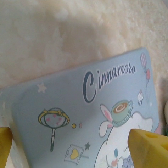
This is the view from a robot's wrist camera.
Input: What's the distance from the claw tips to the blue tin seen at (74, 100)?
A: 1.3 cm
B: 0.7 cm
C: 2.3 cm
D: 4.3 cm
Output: C
